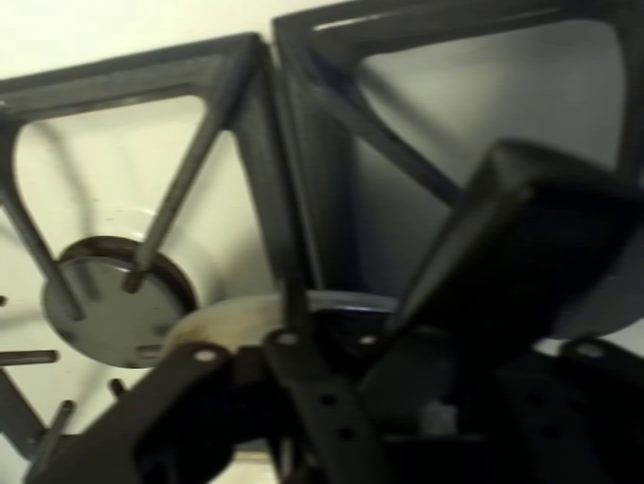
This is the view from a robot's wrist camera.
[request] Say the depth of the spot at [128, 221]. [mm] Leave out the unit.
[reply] 278
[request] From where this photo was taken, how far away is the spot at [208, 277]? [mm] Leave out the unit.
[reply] 296
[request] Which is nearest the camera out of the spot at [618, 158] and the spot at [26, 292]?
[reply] spot at [618, 158]
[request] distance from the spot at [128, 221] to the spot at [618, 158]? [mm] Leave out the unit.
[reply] 214
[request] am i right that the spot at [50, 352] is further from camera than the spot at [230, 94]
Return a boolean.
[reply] True
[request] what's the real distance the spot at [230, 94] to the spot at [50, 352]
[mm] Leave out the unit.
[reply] 179
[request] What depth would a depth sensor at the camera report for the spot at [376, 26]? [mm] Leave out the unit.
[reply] 191
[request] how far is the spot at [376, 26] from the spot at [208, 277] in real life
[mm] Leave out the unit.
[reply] 161
